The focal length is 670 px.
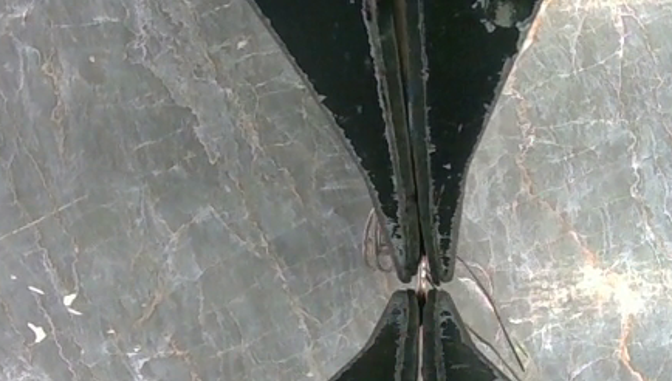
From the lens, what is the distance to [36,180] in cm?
35.8

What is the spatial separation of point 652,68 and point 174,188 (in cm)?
24.3

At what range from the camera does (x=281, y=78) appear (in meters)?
0.336

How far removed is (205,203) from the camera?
347 millimetres

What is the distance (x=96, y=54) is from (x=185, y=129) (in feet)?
0.181

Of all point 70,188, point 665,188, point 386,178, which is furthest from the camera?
point 70,188

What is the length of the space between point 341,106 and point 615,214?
0.846ft

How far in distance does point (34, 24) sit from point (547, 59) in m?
0.249

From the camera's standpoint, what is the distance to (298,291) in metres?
0.345

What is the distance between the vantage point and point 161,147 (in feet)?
1.141

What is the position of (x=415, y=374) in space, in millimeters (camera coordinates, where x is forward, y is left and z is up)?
(98, -12, -27)

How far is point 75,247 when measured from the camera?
1.177 feet

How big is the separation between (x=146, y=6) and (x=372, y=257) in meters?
0.164

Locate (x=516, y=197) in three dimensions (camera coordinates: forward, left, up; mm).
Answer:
(325, -90, -3)

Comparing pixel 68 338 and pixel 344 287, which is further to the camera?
pixel 68 338

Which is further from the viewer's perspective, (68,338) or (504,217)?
(68,338)

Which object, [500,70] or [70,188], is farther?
[70,188]

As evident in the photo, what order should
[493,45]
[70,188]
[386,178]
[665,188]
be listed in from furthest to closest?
1. [70,188]
2. [665,188]
3. [386,178]
4. [493,45]

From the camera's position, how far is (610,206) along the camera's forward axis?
31.9cm

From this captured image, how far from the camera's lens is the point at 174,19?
34.1cm

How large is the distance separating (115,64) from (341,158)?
0.119 meters

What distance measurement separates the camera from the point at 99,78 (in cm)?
34.9

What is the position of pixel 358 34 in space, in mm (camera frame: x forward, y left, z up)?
(90, -3, 20)
